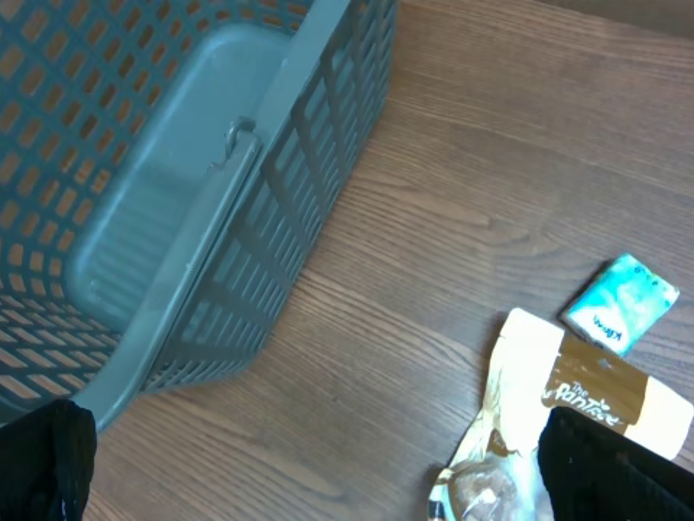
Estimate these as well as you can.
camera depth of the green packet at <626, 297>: 38 centimetres
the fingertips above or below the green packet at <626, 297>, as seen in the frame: below
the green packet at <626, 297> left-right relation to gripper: right
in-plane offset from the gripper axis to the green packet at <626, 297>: 26 centimetres to the right and 12 centimetres down
